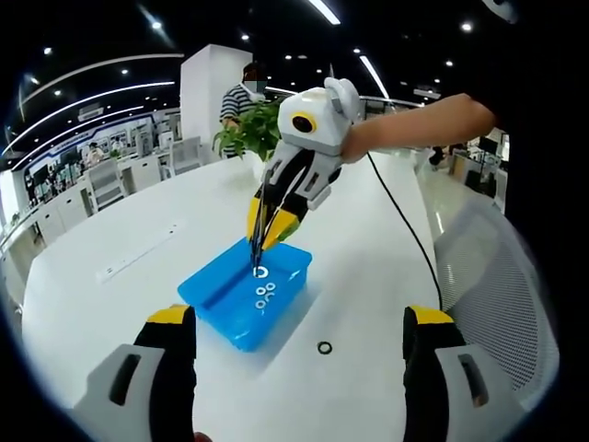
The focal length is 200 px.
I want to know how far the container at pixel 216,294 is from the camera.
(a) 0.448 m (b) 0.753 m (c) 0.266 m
(c) 0.266 m
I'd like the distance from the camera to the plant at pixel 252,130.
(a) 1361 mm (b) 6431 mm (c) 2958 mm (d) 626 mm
(d) 626 mm
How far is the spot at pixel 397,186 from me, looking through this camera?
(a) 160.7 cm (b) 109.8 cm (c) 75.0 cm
(c) 75.0 cm
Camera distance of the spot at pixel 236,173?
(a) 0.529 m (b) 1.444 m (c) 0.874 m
(c) 0.874 m
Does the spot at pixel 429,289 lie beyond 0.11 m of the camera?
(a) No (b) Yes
(b) Yes
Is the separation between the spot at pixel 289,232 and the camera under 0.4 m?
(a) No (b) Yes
(b) Yes
